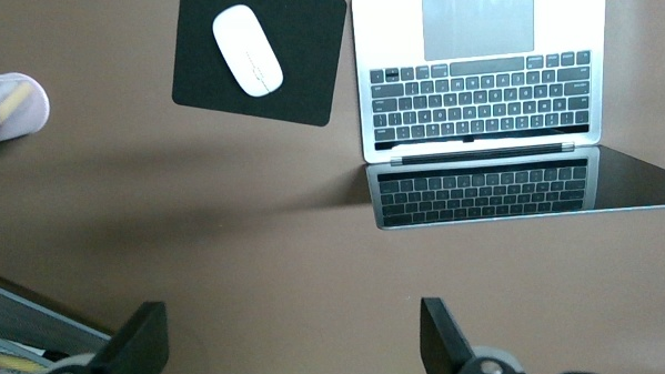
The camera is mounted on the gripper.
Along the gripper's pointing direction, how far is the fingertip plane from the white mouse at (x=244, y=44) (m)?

0.368m.

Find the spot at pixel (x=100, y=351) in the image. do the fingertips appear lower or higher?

Higher.

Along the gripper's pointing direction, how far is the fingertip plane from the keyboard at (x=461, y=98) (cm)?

38.5cm.

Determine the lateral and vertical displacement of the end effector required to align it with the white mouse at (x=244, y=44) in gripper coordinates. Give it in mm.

Left 85mm, up 153mm.

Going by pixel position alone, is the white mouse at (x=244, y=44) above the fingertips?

Yes.

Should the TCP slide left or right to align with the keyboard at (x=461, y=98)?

Right.

